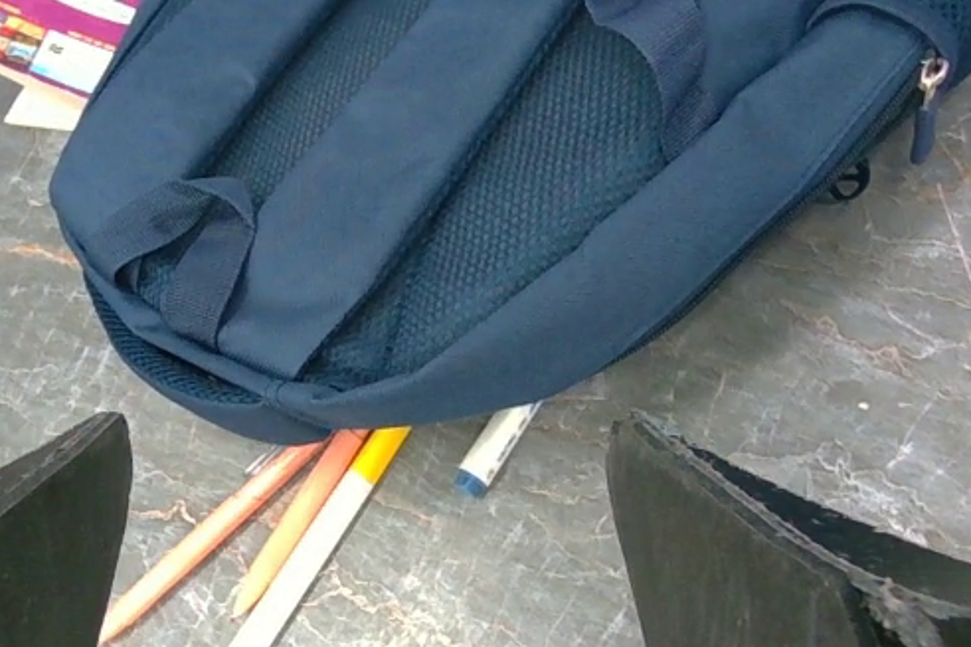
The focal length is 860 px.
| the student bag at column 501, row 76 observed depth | 0.306 m |
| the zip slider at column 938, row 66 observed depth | 0.281 m |
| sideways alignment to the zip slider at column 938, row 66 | 0.188 m right |
